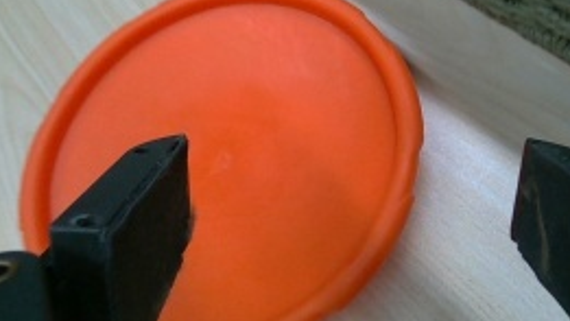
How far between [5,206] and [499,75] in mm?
212

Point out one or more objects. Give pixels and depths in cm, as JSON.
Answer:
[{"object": "plate", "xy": [247, 138], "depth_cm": 18.8}]

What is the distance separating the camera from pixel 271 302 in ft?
0.51

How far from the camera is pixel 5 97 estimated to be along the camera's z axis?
0.807 ft

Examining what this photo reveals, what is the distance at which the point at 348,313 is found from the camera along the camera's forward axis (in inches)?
6.04

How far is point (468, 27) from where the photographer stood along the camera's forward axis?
18.6 cm

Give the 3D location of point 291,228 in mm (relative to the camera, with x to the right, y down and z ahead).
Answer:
(3, 23, 167)

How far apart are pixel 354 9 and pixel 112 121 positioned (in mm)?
111

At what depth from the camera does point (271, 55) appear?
0.20 m

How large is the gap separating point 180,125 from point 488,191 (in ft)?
0.40

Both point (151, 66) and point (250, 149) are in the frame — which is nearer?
point (250, 149)

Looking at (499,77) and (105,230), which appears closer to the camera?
(105,230)

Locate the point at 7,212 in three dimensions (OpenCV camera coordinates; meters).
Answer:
(-0.119, 0.022, 0.211)

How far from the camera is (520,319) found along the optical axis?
139 millimetres

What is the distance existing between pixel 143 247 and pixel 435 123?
0.413 ft

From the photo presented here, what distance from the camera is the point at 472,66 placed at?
0.583 feet

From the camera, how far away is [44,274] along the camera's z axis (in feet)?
0.22

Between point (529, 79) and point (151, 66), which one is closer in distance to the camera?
point (529, 79)
